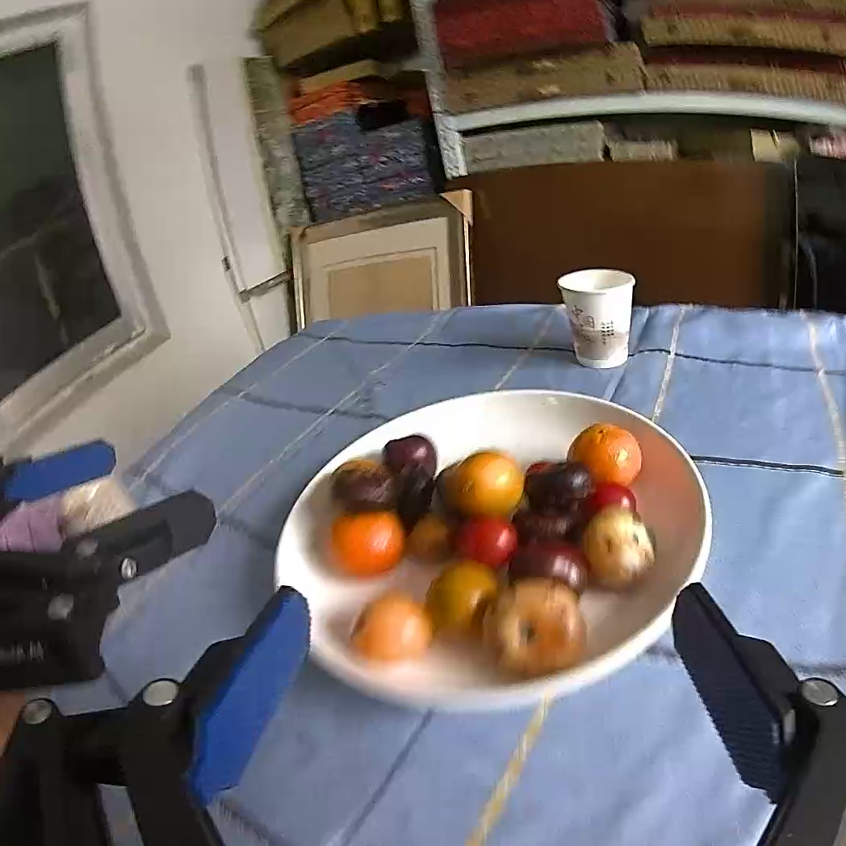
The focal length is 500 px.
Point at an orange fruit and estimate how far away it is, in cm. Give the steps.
Pixel: (609, 449)
Edge pixels: (581, 432), (637, 474)
Size in the image = sqrt((637 - 581)**2 + (474 - 432)**2) = 70 px
Real size ~ 4.4 cm
Depth = focal length * real size / size in the image = 500 * 4.4 / 70 = 31.4 cm
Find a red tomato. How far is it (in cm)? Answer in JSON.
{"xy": [487, 540], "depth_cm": 25.0}
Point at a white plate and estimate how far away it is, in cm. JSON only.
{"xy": [528, 424], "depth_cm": 38.0}
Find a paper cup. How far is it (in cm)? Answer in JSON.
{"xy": [600, 296], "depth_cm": 43.0}
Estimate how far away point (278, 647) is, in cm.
9.5
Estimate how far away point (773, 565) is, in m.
0.25
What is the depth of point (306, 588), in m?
0.27
